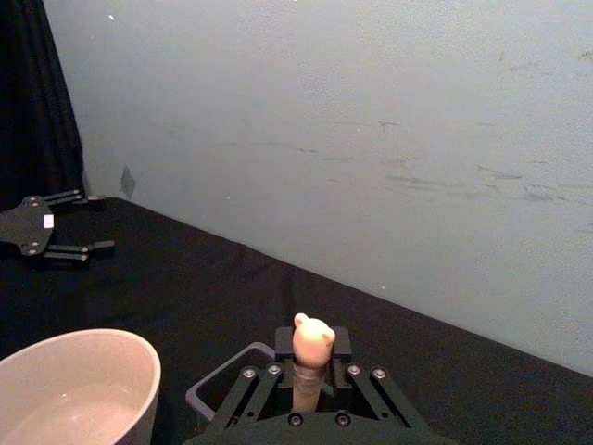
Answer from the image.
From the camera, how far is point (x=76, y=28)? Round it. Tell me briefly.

30 inches or so.

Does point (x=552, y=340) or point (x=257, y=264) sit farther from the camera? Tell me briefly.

Farther: point (x=257, y=264)

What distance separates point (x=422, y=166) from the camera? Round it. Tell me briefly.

About 16 inches from the camera.

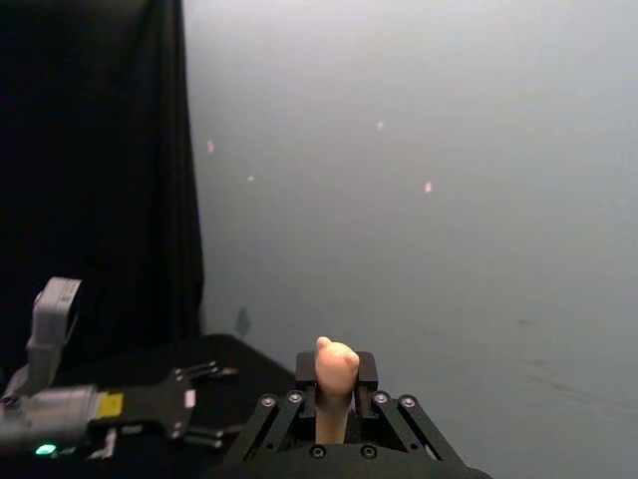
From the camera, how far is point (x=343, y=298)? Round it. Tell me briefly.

25 inches or so.

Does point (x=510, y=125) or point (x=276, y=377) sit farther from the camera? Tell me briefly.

Farther: point (x=276, y=377)

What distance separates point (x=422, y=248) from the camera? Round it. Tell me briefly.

About 20 inches from the camera.

